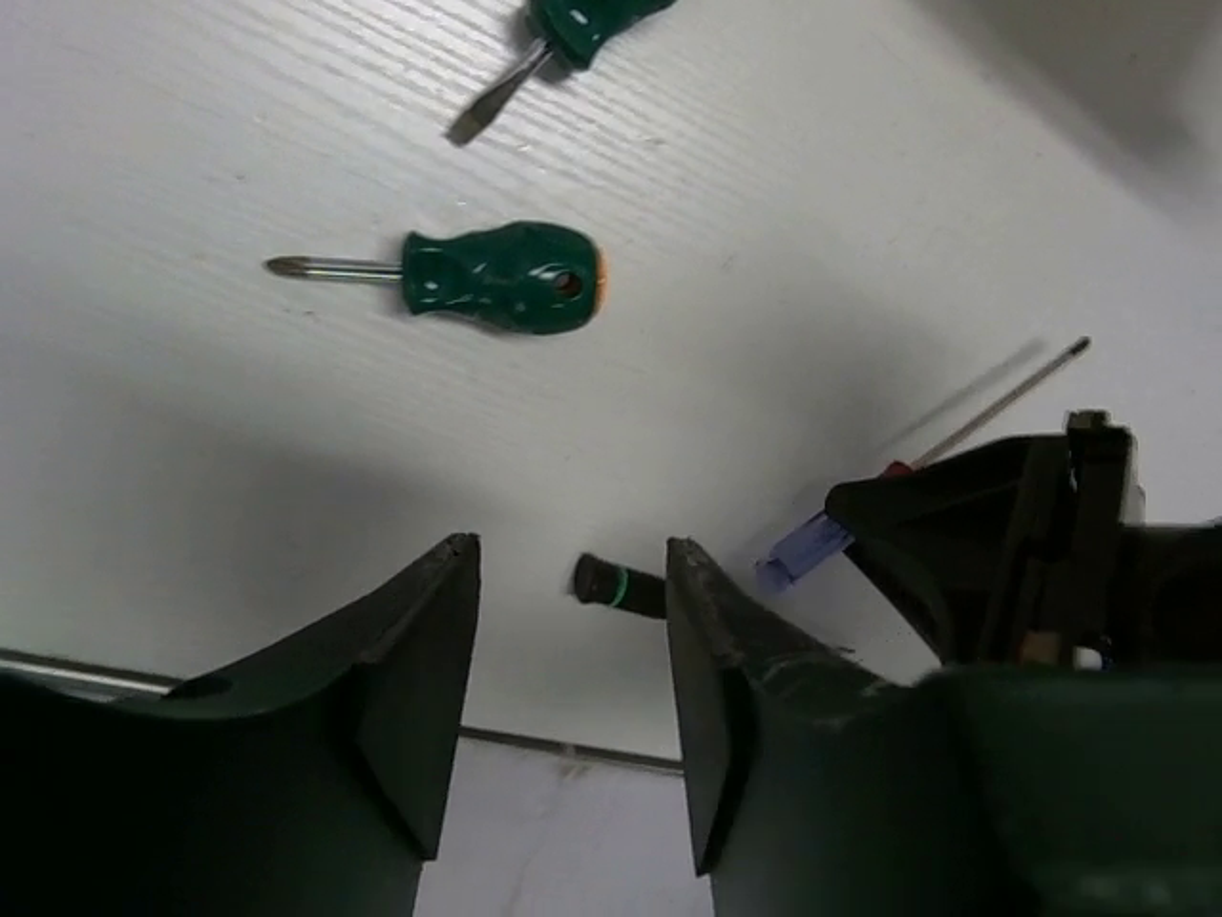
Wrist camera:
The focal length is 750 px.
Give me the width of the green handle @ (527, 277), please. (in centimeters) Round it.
3 centimeters.
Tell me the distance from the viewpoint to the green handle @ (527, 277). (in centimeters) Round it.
22 centimeters.
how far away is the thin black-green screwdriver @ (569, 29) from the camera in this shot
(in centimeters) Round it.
21 centimeters.
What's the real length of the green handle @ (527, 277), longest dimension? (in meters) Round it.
0.06 meters.
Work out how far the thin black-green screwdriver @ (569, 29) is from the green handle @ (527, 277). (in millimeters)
68 millimeters.
